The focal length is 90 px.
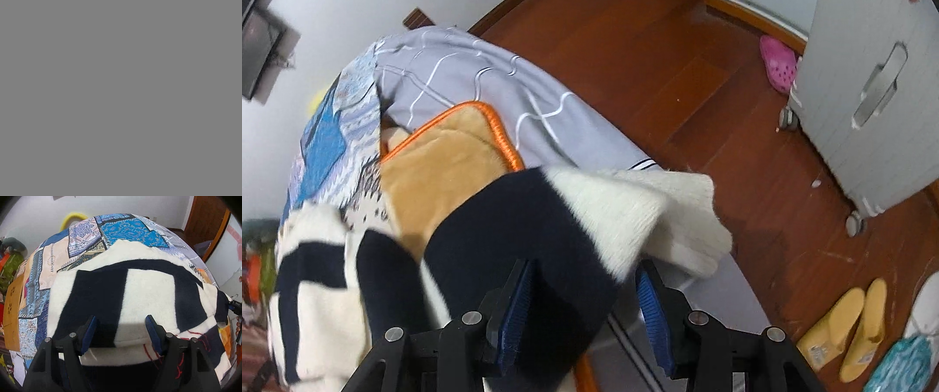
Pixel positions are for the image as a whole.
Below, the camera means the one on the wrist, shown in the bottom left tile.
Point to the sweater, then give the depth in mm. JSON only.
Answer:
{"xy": [132, 292], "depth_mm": 149}

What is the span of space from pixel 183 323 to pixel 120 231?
43.4cm

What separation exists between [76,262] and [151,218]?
62.48 inches

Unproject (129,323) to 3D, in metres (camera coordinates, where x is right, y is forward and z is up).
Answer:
(0.012, 0.126, -0.043)

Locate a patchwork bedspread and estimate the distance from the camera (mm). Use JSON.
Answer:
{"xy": [84, 235], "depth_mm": 370}

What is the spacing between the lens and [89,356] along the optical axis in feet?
0.365

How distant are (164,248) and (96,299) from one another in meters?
0.337

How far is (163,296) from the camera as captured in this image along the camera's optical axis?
151mm

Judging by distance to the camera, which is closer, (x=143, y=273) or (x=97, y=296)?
(x=97, y=296)

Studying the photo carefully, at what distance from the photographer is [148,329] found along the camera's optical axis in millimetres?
97

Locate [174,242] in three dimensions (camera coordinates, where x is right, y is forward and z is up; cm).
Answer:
(28.1, 37.4, 26.7)

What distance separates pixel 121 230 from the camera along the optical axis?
1.215 ft

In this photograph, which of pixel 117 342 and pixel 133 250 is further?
pixel 133 250

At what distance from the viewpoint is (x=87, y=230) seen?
376mm

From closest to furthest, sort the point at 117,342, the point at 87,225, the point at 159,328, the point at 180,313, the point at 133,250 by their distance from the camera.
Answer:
1. the point at 159,328
2. the point at 117,342
3. the point at 180,313
4. the point at 133,250
5. the point at 87,225

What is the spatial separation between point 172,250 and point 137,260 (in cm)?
24.2

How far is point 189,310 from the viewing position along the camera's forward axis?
143 millimetres

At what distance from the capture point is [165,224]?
1304 mm

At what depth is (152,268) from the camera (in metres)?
0.179
